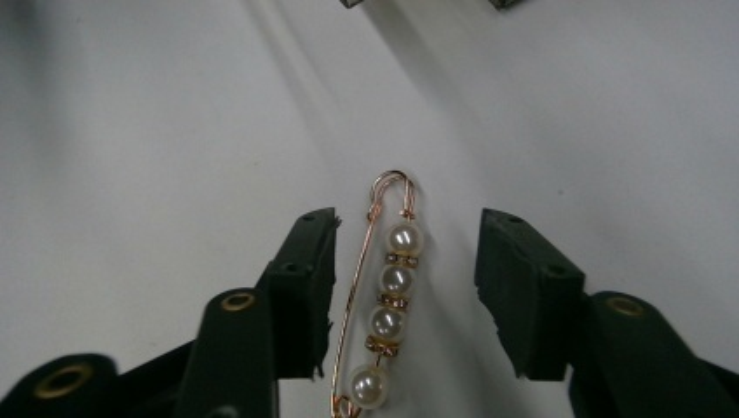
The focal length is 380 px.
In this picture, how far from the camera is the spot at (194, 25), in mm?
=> About 167 mm from the camera.
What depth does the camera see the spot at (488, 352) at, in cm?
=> It's roughly 11 cm from the lens.
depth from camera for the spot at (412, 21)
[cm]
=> It's 15 cm away.
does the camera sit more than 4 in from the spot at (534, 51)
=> yes
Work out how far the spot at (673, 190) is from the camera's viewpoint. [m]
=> About 0.11 m from the camera.
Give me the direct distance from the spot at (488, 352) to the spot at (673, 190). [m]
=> Around 0.08 m, point to point.
